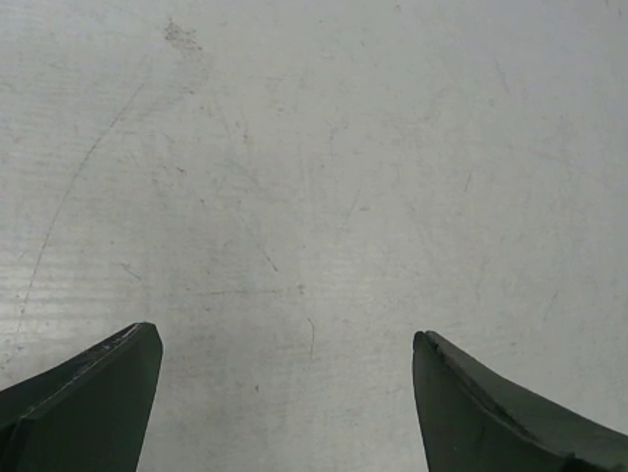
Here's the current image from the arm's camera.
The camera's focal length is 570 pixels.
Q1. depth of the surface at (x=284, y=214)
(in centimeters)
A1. The surface at (x=284, y=214) is at a depth of 28.5 cm.

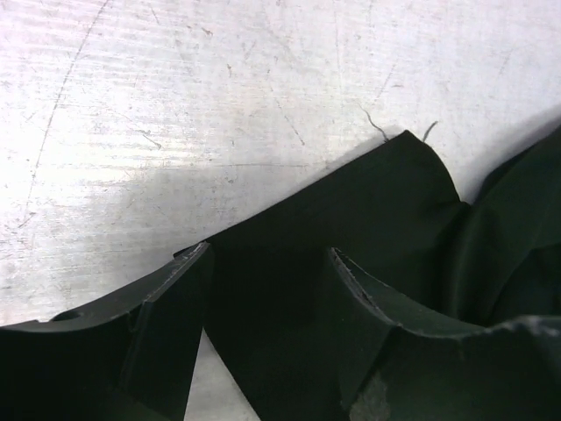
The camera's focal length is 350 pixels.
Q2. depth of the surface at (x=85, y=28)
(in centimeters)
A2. The surface at (x=85, y=28) is at a depth of 13.3 cm.

